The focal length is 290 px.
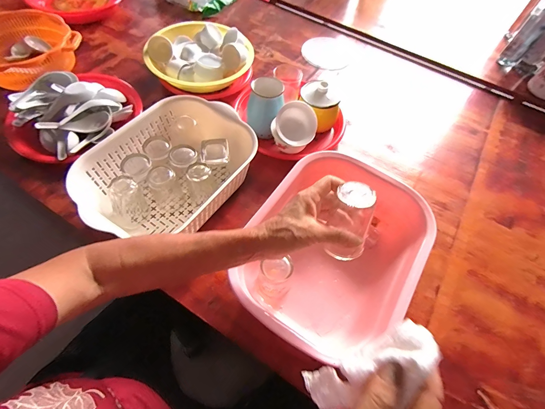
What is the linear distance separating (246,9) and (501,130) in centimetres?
83.8

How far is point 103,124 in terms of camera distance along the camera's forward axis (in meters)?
0.593

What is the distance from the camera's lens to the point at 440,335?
0.465 meters

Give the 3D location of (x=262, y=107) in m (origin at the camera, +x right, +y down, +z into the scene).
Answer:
(-0.021, -0.199, 0.593)

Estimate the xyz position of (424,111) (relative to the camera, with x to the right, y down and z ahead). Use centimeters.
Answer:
(39.7, -24.4, 75.7)

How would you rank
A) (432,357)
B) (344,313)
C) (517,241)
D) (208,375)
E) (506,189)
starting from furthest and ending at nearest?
(208,375) > (506,189) > (517,241) > (344,313) > (432,357)

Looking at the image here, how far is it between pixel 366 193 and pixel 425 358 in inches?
6.62

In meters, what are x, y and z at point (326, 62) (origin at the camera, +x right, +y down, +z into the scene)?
(0.156, -0.408, 0.834)

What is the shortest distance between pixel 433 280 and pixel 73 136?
28.79 inches

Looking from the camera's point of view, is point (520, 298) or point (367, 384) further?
point (520, 298)

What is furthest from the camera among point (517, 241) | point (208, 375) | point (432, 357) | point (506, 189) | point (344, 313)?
point (208, 375)

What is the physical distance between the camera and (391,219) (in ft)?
1.698

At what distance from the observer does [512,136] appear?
72.1 centimetres

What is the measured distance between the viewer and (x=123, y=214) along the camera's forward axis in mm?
531

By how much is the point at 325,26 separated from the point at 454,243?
753 mm

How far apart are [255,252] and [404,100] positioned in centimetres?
67.3

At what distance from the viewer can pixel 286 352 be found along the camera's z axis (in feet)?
1.366

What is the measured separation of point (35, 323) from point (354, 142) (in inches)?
24.70

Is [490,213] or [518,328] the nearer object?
[518,328]

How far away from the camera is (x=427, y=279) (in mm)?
515

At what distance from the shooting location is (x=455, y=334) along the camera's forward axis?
1.534 feet

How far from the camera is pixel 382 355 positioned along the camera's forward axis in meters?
0.229
